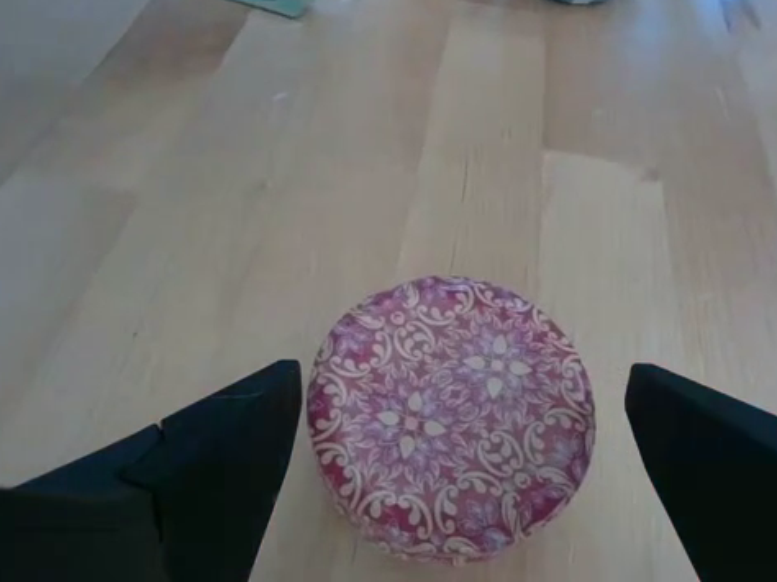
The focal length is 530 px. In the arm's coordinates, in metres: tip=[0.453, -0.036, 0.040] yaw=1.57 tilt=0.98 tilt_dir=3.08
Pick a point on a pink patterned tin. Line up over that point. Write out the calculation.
Pink patterned tin: pixel (449, 410)
Spot straight below the gripper: (459, 392)
Error right in the image ≈ -0.002 m
Error up in the image ≈ -0.004 m
Image right, in the arm's axes = (cos(yaw), sin(yaw)) = (cos(1.57), sin(1.57)) = (0.001, 1.000)
Image up, in the arm's axes = (-sin(yaw), cos(yaw)) = (-1.000, 0.001)
Move = error right × image right + error up × image up = -0.002 × (0.001, 1.000) + (-0.004) × (-1.000, 0.001) = (0.004, -0.002) m
New position = tip + move = (0.453, -0.036) + (0.004, -0.002) = (0.457, -0.038) m
Length of the move = √(0.004² + (-0.002)²) = 0.004 m
Lined up before the move (within 0.02 m)? 0.004 < 0.02, so yes
